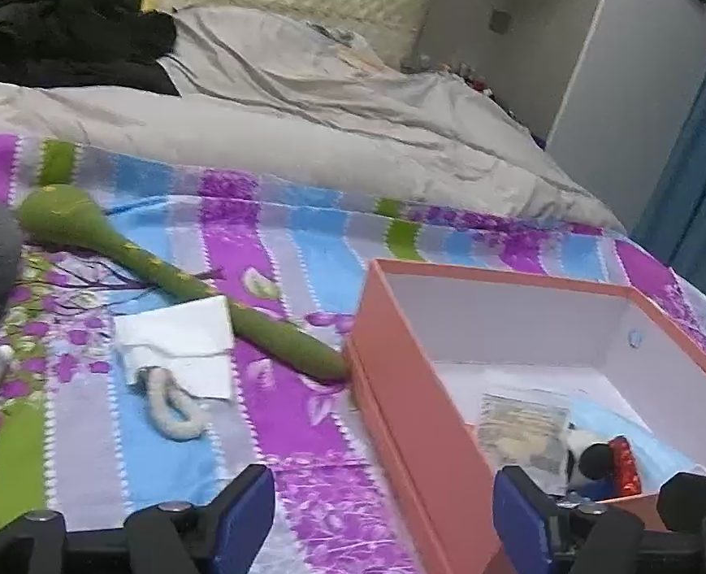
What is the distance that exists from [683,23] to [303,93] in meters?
1.752

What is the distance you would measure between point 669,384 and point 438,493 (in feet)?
1.151

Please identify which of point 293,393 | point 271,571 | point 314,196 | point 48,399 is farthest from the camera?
point 314,196

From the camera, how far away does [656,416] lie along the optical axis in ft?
1.992

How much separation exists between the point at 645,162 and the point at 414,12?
1145 mm

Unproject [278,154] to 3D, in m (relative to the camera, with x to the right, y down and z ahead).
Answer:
(-0.105, -0.186, 0.835)

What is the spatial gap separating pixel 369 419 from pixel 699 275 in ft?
7.429

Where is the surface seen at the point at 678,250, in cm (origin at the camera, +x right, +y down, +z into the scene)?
(141.7, -18.1, 239.3)

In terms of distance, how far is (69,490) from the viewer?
0.383 metres

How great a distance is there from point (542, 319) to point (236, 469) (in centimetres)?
37.3

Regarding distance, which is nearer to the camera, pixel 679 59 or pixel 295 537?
pixel 295 537

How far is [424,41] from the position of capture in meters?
2.171

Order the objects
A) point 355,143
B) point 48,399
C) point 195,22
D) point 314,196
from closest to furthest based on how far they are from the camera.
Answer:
1. point 48,399
2. point 314,196
3. point 355,143
4. point 195,22

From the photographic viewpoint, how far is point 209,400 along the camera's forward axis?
1.660ft

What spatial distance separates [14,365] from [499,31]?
2278 millimetres

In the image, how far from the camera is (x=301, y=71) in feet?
3.894

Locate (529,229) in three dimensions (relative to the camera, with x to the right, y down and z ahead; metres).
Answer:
(0.301, -0.101, 1.013)

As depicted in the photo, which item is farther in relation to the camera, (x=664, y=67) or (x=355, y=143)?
(x=664, y=67)

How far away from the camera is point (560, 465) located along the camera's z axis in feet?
1.402

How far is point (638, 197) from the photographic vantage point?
2445mm

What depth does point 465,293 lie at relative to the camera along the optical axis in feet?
1.969

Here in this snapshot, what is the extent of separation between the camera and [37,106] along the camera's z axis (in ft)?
2.419

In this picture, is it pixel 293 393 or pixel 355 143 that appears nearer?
pixel 293 393
